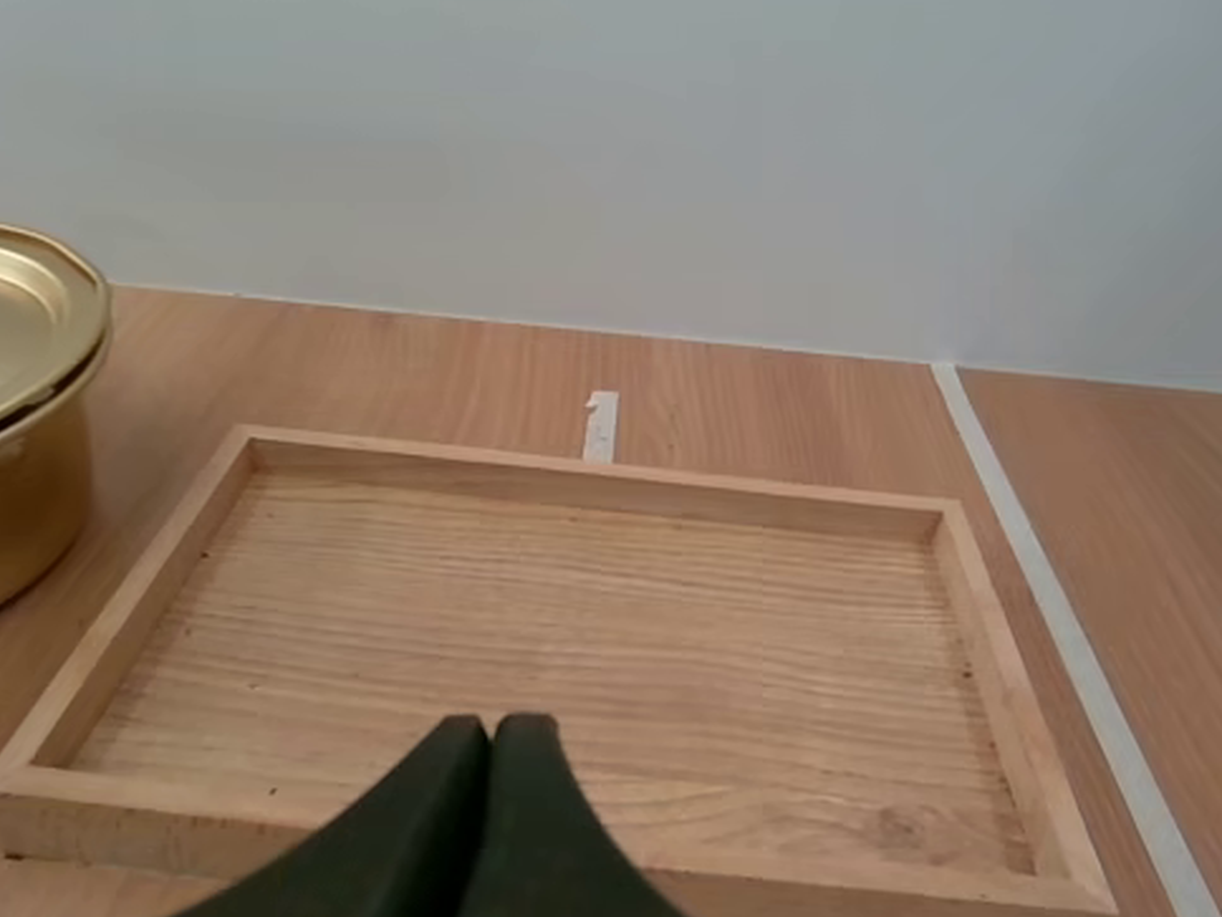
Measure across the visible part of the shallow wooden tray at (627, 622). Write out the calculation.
Real size ≈ 26.1 cm
Opposite edges: (86, 636), (1052, 741)
Size in the image = √((1052 - 86)² + (741 - 636)²) = 972 px
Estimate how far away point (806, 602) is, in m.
0.32
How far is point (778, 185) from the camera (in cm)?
44.0
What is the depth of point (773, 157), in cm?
43.2
